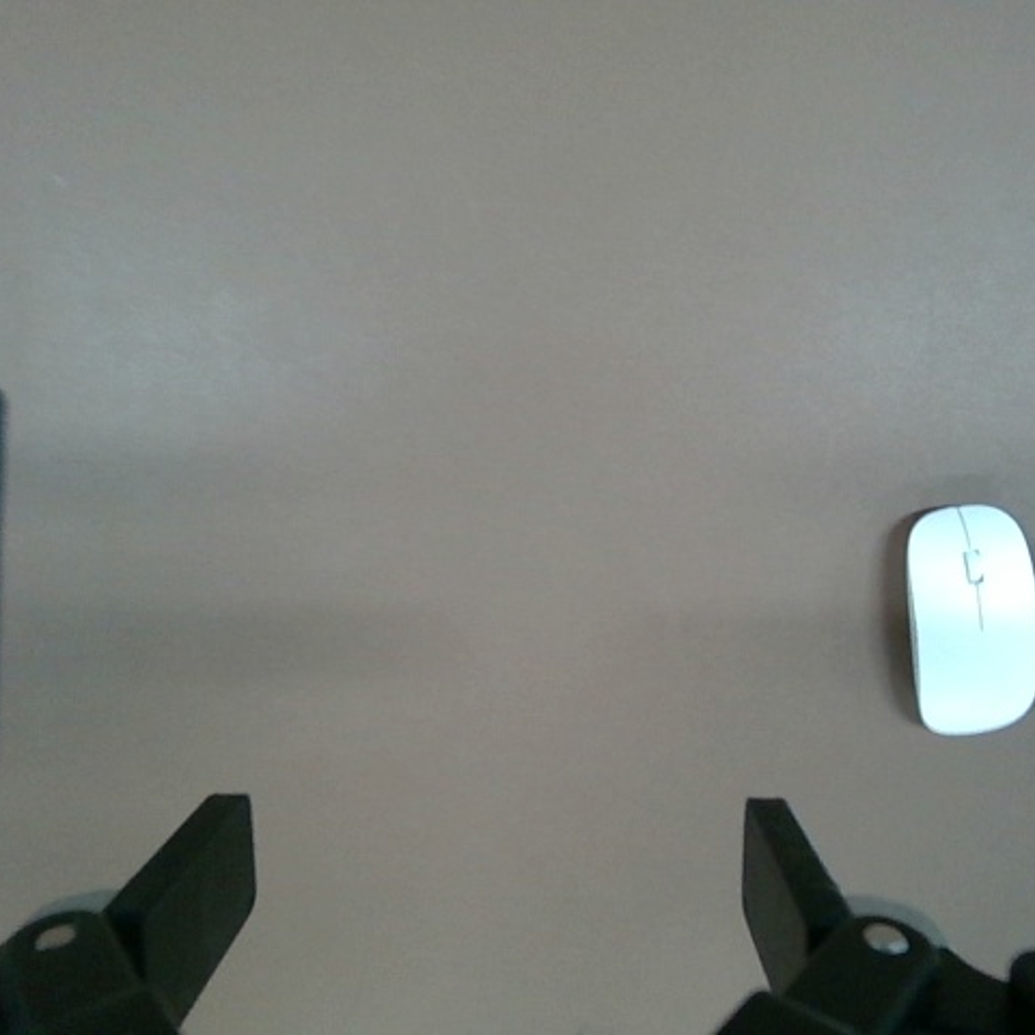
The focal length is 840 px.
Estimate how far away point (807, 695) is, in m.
0.415
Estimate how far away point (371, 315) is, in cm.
39.5
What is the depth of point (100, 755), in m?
0.431
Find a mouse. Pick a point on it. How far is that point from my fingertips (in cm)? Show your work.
Where the fingertips would meet: pixel (497, 842), depth ≈ 16.4 cm
Mouse: pixel (971, 581), depth ≈ 37.9 cm
Ahead = object depth - fingertip depth = 37.9 - 16.4 = 21.5 cm
Right of the fingertips ≈ 20.2 cm
Down from the fingertips ≈ -3.7 cm
Straight-line distance = √(ahead² + right² + down²) = √(21.5² + 20.2² + (-3.7)²) = 29.7 cm
